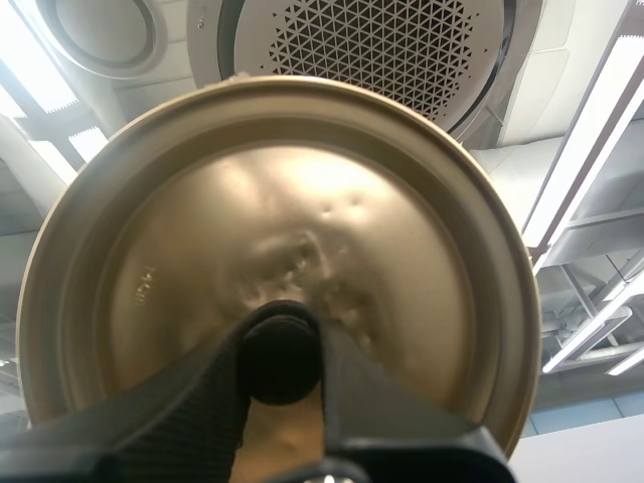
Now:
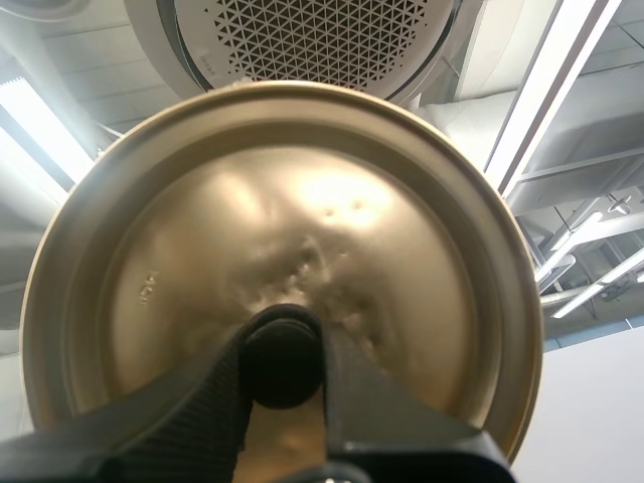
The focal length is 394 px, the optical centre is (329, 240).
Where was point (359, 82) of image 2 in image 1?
hidden
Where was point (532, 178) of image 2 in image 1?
[581, 225]
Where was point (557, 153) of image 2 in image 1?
[608, 200]
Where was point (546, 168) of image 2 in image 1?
[596, 215]
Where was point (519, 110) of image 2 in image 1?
[566, 156]
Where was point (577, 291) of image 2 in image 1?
[635, 346]
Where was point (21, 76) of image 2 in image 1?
[96, 126]
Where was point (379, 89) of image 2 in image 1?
hidden
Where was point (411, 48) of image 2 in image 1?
[456, 94]
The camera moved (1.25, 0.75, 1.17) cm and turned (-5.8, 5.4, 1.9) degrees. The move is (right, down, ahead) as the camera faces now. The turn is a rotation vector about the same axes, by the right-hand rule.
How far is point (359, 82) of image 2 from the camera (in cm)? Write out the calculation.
Same point in image 1: hidden, so can't triangulate
Estimated depth ≈ 102.0 cm
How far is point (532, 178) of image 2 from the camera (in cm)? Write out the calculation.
Same point in image 1: (581, 225)
Lens distortion: small
Without the rotation = (581, 225) rotated by (5.8, -5.4, -1.9) degrees = (532, 179)
Disparity in y = 179 - 178 = 1 px, too small to triangulate
Estimated depth ≈ 178.9 cm
